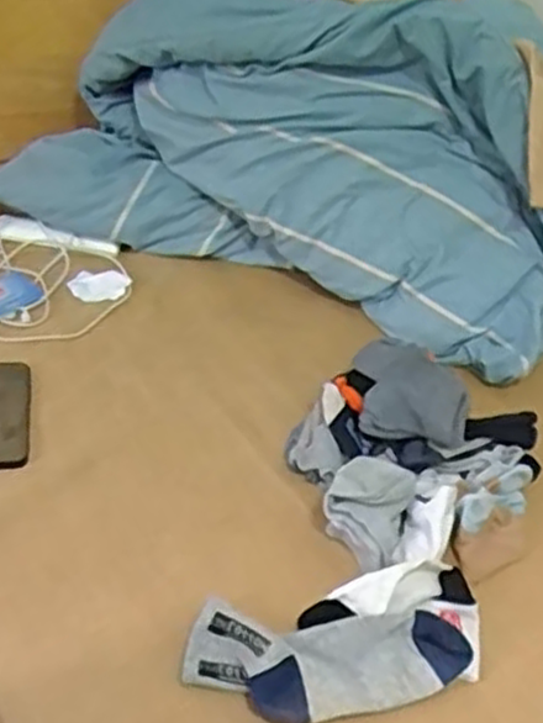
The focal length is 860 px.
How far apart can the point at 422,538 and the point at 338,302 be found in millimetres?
416

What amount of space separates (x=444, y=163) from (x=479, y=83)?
0.105 m

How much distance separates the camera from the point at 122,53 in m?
1.070

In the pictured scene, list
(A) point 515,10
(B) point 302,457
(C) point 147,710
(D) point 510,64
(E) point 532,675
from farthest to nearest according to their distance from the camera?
(A) point 515,10
(D) point 510,64
(B) point 302,457
(E) point 532,675
(C) point 147,710

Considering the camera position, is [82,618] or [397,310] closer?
[82,618]

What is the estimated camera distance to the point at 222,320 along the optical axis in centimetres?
106.4

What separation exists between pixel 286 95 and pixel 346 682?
68.4cm

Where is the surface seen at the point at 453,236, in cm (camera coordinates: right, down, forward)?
(22.6, -15.6, 105.4)

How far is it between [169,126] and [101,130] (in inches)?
5.00

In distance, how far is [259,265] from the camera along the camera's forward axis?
114.8cm

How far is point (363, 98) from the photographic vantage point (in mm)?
1037

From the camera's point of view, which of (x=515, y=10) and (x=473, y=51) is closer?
(x=473, y=51)

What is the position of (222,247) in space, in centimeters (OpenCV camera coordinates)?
(-6.5, -15.3, 114.0)

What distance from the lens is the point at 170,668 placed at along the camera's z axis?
2.280 ft

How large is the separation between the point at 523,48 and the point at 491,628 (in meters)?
0.659

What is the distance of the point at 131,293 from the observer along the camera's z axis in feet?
3.450

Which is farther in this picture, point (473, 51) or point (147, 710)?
point (473, 51)

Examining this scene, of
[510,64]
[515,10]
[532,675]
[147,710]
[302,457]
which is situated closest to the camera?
[147,710]

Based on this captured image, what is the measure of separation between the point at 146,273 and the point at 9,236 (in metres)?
0.178

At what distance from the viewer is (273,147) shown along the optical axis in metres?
1.073

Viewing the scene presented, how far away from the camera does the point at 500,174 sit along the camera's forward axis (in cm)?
106.0

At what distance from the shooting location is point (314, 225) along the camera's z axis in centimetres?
108.0

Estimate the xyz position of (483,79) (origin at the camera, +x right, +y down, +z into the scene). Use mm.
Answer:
(252, -335, 1002)
